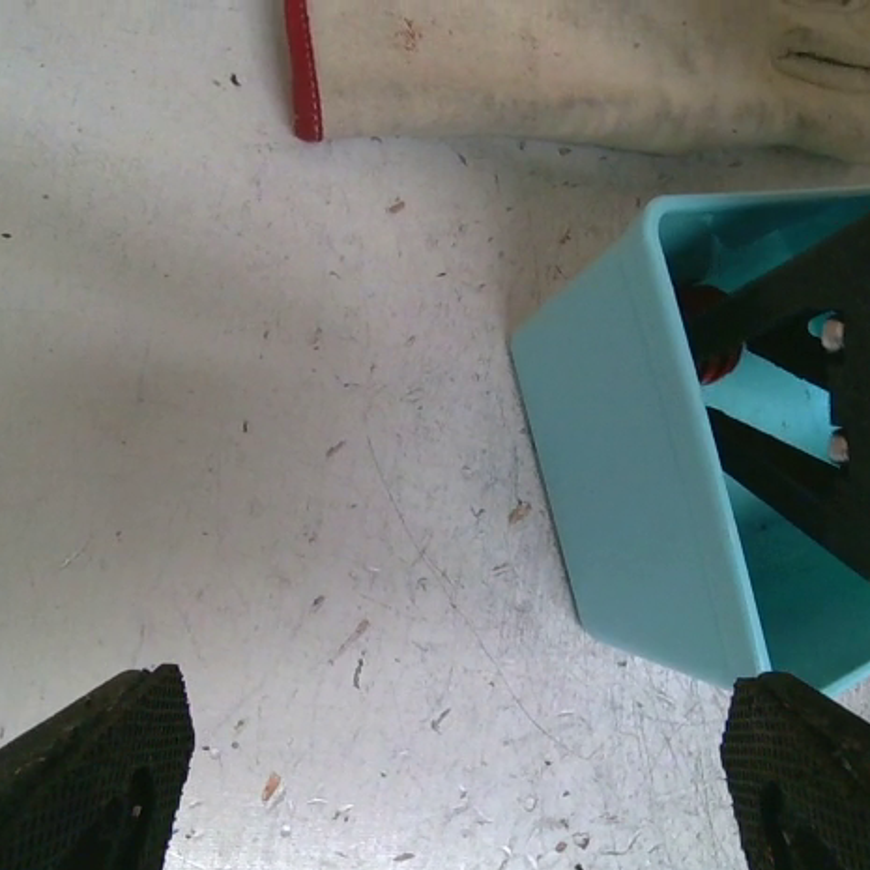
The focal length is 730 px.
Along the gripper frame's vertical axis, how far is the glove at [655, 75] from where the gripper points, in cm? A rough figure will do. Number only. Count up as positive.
8
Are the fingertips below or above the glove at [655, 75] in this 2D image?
below
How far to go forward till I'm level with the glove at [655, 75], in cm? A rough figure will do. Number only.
18
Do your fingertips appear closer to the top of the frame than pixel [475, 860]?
yes
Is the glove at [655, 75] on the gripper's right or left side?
right
